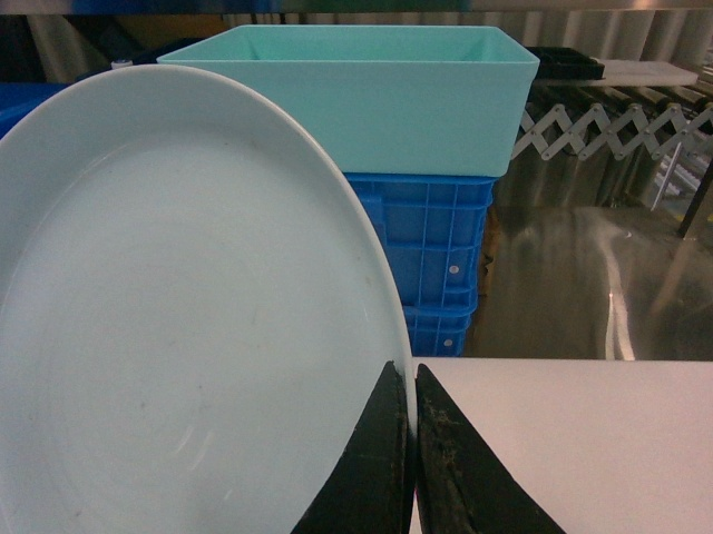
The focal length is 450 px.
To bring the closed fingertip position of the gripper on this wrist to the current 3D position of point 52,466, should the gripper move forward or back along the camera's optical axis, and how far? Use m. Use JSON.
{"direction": "forward", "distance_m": 0.035}

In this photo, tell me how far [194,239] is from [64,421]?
0.072m

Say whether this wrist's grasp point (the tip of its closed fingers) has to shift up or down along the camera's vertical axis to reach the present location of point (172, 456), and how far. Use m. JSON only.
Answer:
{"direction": "down", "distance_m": 0.028}

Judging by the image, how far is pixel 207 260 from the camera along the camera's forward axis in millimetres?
127

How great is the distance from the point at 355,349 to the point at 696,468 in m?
0.469

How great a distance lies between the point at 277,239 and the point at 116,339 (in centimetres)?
6.2

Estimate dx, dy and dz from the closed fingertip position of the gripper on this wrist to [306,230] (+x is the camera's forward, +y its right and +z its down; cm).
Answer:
(1.4, -2.4, -3.5)

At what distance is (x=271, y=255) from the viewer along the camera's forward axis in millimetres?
119

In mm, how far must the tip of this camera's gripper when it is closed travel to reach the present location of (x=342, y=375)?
16

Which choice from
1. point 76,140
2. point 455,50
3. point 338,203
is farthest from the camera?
point 455,50

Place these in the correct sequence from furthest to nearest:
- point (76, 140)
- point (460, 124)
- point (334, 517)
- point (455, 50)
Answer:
1. point (455, 50)
2. point (460, 124)
3. point (76, 140)
4. point (334, 517)

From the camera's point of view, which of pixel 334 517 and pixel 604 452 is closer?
pixel 334 517

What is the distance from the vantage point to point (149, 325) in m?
0.132

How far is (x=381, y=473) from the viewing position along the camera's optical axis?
0.223ft

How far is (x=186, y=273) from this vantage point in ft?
0.424

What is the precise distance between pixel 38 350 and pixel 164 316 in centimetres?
5.1

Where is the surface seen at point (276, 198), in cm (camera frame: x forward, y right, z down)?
(11.8, -2.3, -2.1)

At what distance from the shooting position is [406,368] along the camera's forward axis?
9.0 centimetres

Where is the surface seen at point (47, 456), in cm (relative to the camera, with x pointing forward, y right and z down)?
(13.7, -9.7, 5.5)

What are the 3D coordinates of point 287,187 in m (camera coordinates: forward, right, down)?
(0.116, -0.020, -0.023)

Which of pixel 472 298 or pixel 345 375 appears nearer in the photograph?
pixel 345 375

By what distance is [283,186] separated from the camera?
117 mm

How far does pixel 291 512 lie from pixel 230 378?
0.037 m

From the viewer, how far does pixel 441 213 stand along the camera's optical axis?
1.465ft

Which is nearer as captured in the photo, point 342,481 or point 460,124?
point 342,481

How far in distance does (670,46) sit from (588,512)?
1904 mm

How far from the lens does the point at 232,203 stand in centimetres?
12.5
